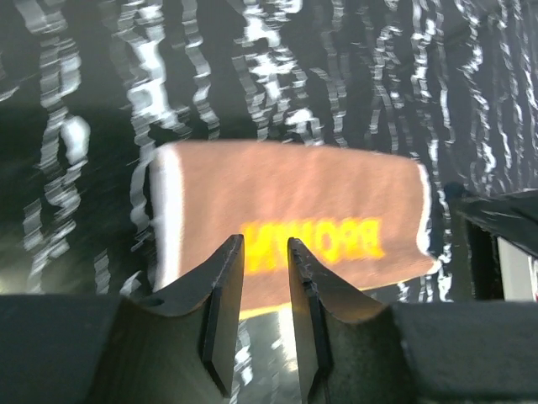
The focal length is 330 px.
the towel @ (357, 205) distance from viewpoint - 29 centimetres.
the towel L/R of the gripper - Right.
